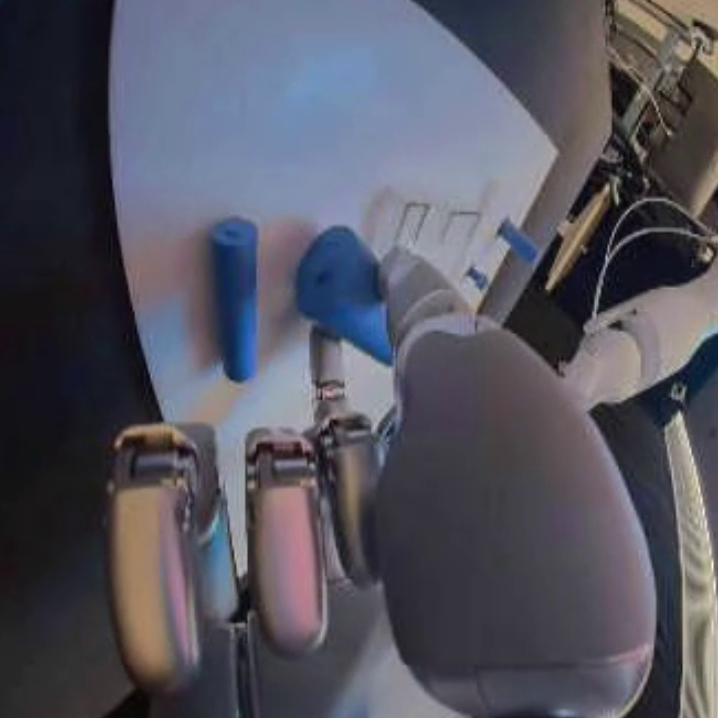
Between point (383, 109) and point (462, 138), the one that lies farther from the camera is point (462, 138).
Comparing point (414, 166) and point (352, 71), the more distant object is point (414, 166).
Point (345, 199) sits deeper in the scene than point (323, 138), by 0.025 metres.
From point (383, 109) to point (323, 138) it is 0.029 metres.
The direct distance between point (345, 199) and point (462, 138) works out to 0.083 metres.
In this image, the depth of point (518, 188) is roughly 0.244 metres.
